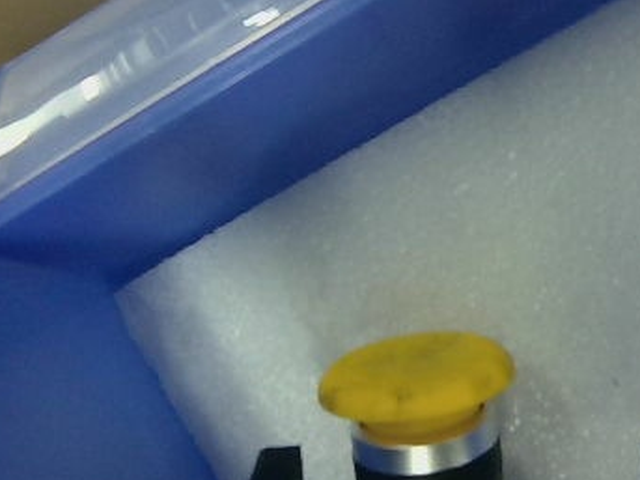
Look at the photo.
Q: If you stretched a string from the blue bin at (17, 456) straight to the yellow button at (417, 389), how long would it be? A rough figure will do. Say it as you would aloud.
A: Three inches
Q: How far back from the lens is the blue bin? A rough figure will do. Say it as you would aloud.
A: Six inches
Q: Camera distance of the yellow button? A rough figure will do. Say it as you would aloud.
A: Seven inches
